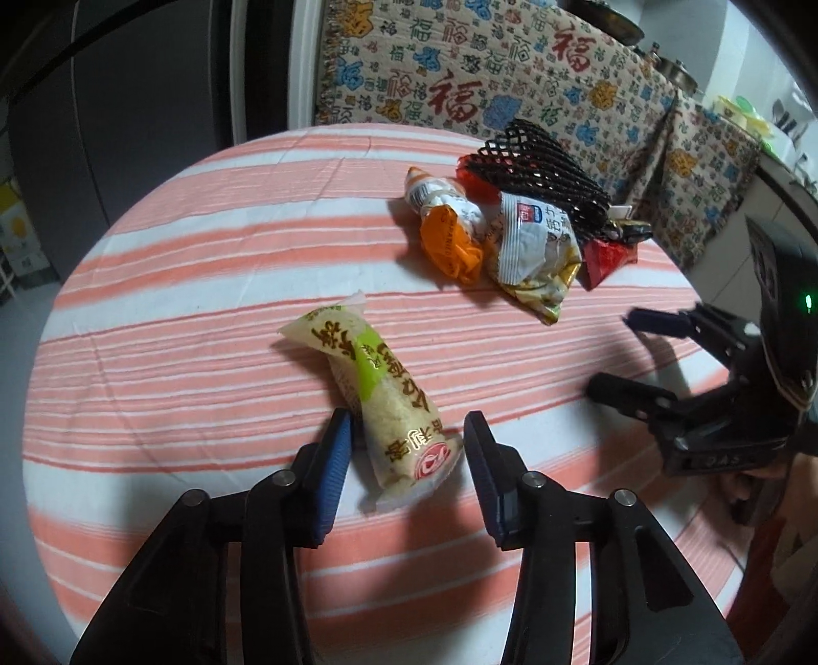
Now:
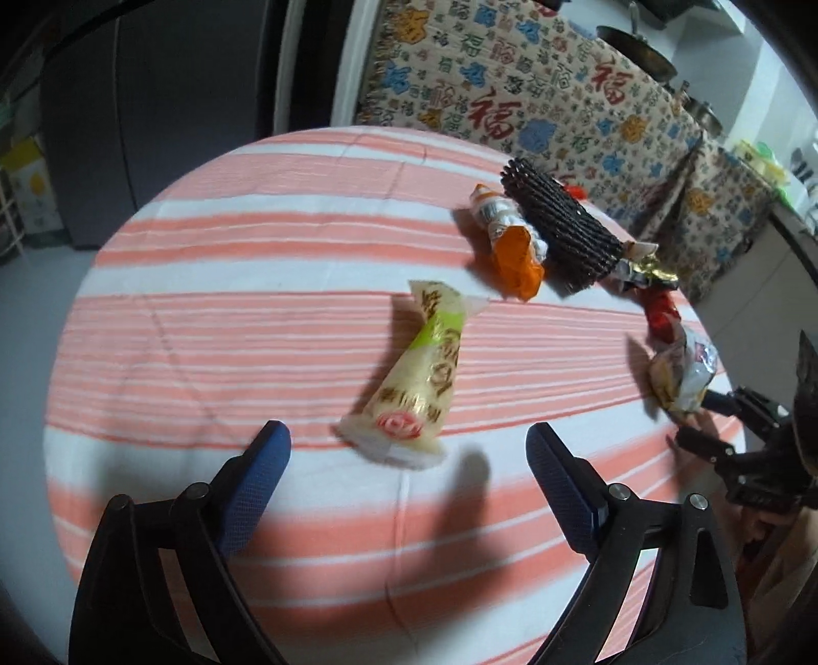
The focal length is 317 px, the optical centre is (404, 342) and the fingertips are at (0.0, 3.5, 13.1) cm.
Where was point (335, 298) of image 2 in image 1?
[248, 314]
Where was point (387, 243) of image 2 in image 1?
[308, 247]
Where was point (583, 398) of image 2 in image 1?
[534, 395]
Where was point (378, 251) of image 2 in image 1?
[297, 256]
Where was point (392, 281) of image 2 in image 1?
[309, 286]
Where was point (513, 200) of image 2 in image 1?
[450, 180]
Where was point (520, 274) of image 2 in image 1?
[452, 259]
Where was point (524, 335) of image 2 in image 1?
[463, 328]
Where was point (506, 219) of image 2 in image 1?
[438, 200]
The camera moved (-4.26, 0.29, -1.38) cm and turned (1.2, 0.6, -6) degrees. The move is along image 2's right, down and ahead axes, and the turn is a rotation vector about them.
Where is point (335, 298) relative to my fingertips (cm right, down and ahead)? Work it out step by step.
Match in image 1: (248, 314)
Lens distortion: too large to triangulate
Depth by eye ≈ 15.8 cm
Right of the camera ≈ -3.6 cm
Down from the camera ≈ -2.2 cm
Offset = (right, down, depth) − fingertips = (-3.6, -2.2, 15.8) − (0.0, 3.5, 13.1) = (-3.6, -5.7, 2.7) cm
Between the fingers? no
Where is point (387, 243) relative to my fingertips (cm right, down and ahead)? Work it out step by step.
Match in image 1: (308, 247)
Lens distortion: small
With the camera's turn undone = (308, 247) rotated by (-1.2, -0.6, 6) degrees = (315, 244)
Shift in x = 315 − 387 = -72 px
Pixels from centre = 315 − 404 = -89 px
Depth = (focal length × move right − pixels from centre × move ahead) / shift = (317 × (-4.26) − (-89) × (-1.38)) / (-72) = (-1350.42 − 122.82) / (-72) = -1473.24 / (-72) = 20.5 cm
Right of the camera ≈ -1.2 cm
Down from the camera ≈ -6.6 cm
Offset = (right, down, depth) − fingertips = (-1.2, -6.6, 20.5) − (0.0, 3.5, 13.1) = (-1.2, -10.1, 7.4) cm
Between the fingers? no
